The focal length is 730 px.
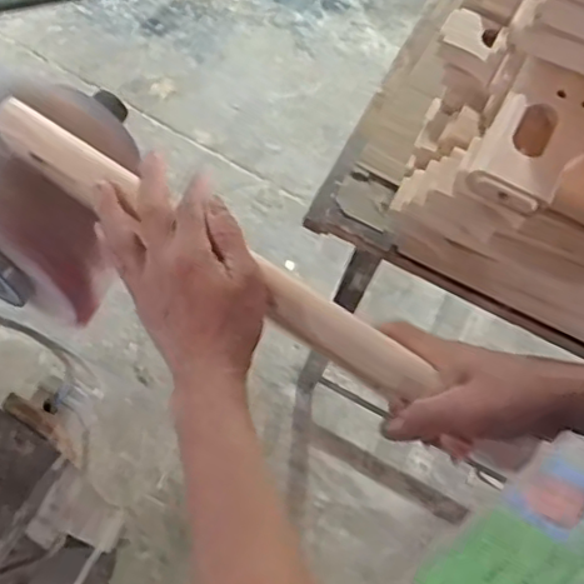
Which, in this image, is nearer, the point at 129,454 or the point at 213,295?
the point at 213,295

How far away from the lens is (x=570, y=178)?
63.4cm

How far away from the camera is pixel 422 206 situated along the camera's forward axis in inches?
28.20

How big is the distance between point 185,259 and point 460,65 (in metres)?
0.423

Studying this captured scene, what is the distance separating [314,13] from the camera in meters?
1.952

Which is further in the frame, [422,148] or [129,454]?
[129,454]

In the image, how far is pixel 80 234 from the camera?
2.059 feet

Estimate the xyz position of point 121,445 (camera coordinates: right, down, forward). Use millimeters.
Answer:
(-342, 303, 1472)

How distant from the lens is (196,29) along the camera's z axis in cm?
187.6

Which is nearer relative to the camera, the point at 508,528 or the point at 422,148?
the point at 508,528

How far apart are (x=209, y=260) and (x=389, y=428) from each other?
178 mm

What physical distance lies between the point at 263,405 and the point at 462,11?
0.948 m

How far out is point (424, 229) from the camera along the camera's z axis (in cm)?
74.4

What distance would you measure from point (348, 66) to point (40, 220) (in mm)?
1420

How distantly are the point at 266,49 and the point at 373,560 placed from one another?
1.234 m

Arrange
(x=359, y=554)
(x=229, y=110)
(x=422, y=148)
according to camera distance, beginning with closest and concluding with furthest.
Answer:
1. (x=422, y=148)
2. (x=359, y=554)
3. (x=229, y=110)

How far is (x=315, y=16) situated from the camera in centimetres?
194.9

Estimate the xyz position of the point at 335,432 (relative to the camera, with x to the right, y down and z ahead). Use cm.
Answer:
(8.2, 27.4, 152.3)

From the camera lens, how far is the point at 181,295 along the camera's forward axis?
52.6cm

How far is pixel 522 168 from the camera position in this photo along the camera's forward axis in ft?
1.949

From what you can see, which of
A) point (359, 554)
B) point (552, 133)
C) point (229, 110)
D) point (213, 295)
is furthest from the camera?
point (229, 110)

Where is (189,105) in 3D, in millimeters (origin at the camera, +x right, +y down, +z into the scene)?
(-259, -472, 1783)

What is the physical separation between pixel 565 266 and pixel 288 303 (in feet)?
0.936
